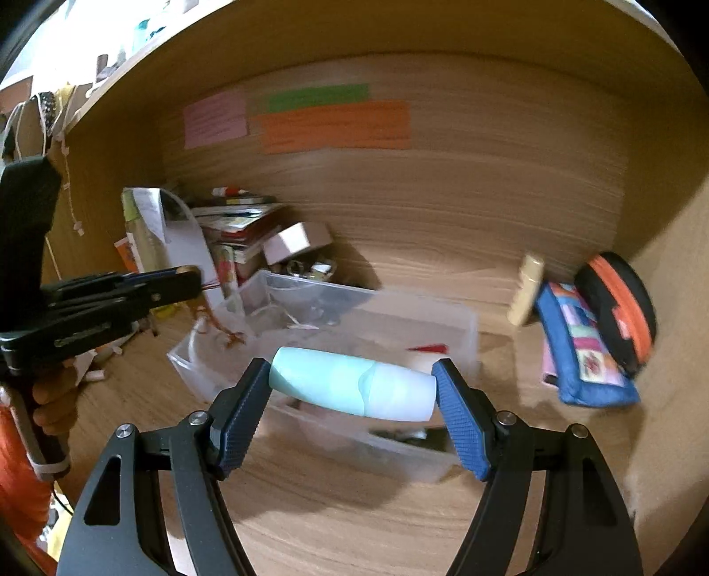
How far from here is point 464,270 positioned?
0.366m

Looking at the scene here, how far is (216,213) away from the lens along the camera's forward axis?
0.342m

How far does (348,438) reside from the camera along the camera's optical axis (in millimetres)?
160

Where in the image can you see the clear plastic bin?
(461, 328)

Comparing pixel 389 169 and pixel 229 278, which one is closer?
pixel 389 169

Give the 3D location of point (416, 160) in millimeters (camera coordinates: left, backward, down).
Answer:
(-84, -308, -169)

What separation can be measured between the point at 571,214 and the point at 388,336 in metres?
0.298

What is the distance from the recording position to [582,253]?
0.280 meters

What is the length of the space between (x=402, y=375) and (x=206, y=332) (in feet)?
0.604

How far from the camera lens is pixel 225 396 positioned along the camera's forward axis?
0.273 feet

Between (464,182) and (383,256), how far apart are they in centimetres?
15.8

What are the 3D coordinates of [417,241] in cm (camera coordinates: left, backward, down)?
(-9.4, -36.7, -7.5)

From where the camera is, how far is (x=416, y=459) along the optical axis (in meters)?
0.147

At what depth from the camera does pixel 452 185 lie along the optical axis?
31.0 cm

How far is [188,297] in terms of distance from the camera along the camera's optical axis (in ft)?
0.529

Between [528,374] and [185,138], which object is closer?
[528,374]

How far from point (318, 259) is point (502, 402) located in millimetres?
295

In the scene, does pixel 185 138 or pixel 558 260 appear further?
pixel 185 138
